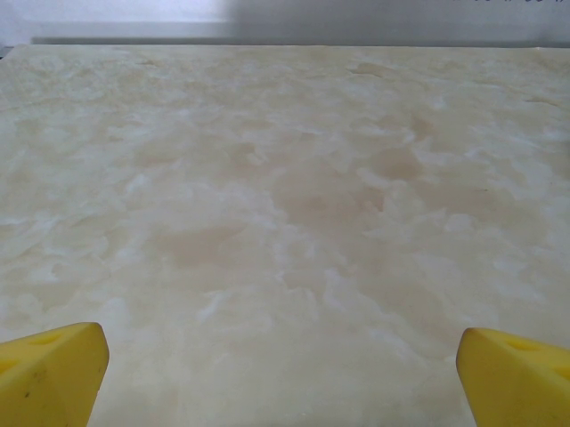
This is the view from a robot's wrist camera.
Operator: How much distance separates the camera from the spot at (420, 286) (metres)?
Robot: Approx. 0.183 metres
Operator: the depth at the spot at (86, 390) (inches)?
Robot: Approx. 3.4 inches
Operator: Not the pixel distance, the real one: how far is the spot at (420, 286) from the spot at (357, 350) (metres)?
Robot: Approx. 0.051 metres
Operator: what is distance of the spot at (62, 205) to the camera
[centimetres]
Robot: Approx. 21.8 centimetres
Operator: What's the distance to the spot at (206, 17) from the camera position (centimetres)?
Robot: Approx. 39.1 centimetres
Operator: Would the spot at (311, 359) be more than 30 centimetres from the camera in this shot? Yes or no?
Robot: No
